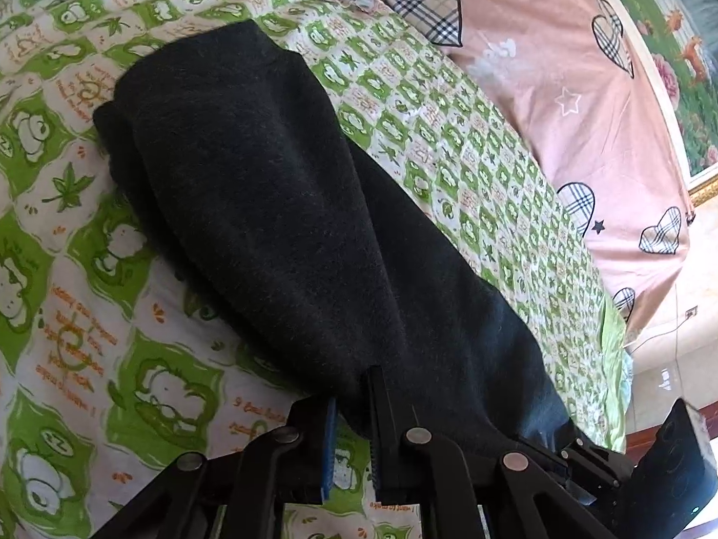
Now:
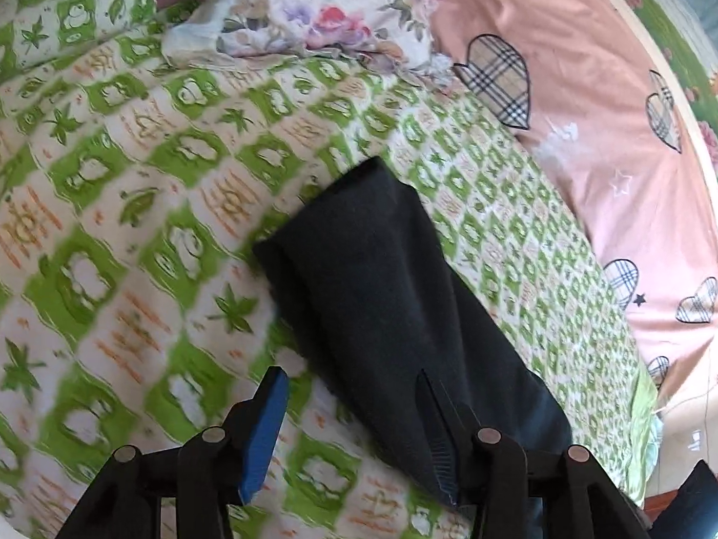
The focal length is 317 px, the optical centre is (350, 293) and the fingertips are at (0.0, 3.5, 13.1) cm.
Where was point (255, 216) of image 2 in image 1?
[110, 97]
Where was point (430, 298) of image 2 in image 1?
[316, 159]
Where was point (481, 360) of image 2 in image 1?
[407, 255]
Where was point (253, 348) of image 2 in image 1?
[78, 222]
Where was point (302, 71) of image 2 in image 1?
out of view
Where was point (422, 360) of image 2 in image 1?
[309, 228]
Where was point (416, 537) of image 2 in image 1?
[336, 493]
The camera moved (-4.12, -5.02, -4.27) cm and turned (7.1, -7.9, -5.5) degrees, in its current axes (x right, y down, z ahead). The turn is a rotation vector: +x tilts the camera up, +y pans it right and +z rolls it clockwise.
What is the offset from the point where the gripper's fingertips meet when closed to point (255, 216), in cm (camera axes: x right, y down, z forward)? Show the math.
Match in image 1: (110, 97)
Lens distortion: too large to triangulate
Depth by eye ≈ 17.3 cm
Right of the camera ≈ -5.5 cm
Down from the camera ≈ -4.4 cm
From the fingertips = (right, down, depth) - fingertips = (-5.5, -4.4, 17.3) - (0.0, 3.5, 13.1) = (-5.5, -7.9, 4.2) cm
Between the fingers? no
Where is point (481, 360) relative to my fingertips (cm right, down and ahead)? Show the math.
Match in image 1: (407, 255)
Lens distortion: too large to triangulate
Depth by eye ≈ 21.9 cm
Right of the camera ≈ 9.8 cm
Down from the camera ≈ 5.1 cm
From the fingertips = (right, down, depth) - fingertips = (9.8, 5.1, 21.9) - (0.0, 3.5, 13.1) = (9.8, 1.6, 8.8) cm
Between the fingers? no
